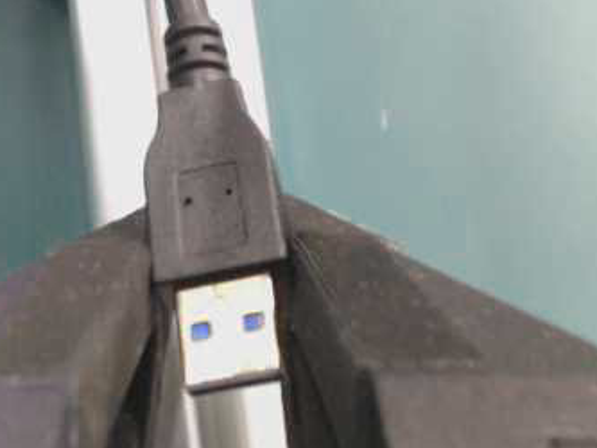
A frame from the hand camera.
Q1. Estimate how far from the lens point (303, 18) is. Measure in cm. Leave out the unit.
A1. 22.6

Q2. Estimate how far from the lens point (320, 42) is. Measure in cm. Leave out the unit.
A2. 22.6

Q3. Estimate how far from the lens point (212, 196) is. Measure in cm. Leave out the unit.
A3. 11.7

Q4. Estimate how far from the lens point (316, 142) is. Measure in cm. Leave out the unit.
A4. 22.1

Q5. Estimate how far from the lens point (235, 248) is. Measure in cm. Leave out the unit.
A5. 11.5

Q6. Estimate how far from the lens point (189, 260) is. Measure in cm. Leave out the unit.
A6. 11.4

